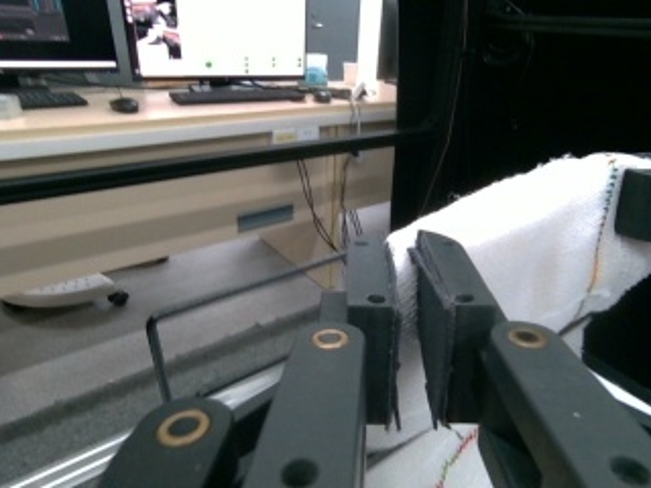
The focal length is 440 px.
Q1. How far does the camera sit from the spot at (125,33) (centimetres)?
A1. 139.7

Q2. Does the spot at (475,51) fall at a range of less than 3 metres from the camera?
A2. yes

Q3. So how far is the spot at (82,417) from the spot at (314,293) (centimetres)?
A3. 87.1

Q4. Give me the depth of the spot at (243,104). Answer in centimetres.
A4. 143.8

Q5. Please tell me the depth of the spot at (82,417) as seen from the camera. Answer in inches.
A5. 48.8

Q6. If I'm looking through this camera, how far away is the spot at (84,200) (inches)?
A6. 47.2

